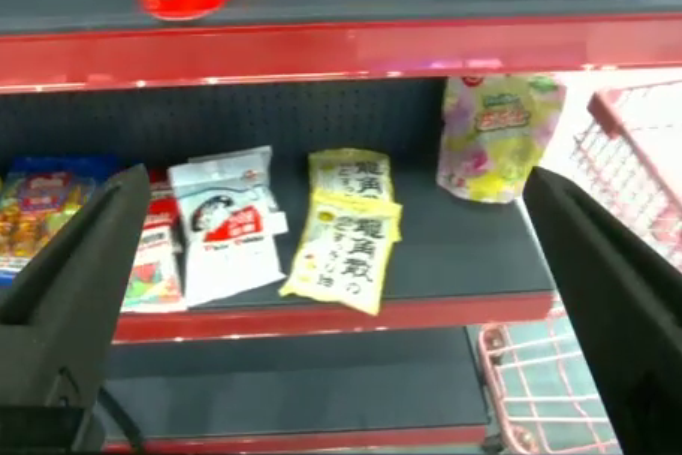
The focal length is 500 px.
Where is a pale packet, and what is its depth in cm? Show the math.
Location: (497, 132)
Edge pixels: (441, 133), (550, 141)
Apparent size = √((550 - 441)² + (141 - 133)²) = 109 px
Real size ≈ 15.8 cm
Distance from the camera = focal length · real size / apparent size = 500 · 15.8 / 109 = 72.5 cm
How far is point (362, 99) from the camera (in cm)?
79.2
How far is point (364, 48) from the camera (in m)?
0.365
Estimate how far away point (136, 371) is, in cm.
101.1
